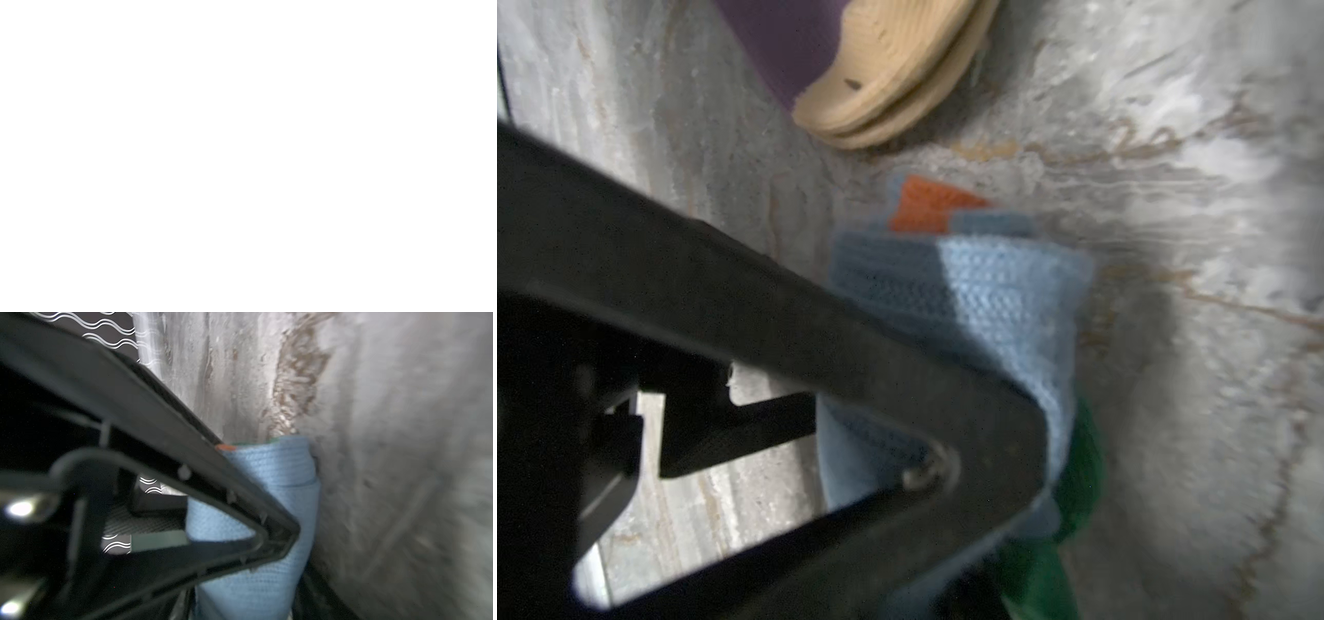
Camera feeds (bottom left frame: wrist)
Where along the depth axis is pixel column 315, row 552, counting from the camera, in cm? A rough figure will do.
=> Around 8 cm
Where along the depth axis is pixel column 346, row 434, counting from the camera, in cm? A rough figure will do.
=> Around 6 cm
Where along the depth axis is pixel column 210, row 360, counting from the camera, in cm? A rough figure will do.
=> Around 14 cm
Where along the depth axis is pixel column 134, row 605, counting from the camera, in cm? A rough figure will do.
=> Around 5 cm
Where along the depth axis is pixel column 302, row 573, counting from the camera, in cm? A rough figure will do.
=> Around 7 cm
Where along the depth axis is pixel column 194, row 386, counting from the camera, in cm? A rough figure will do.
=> Around 18 cm
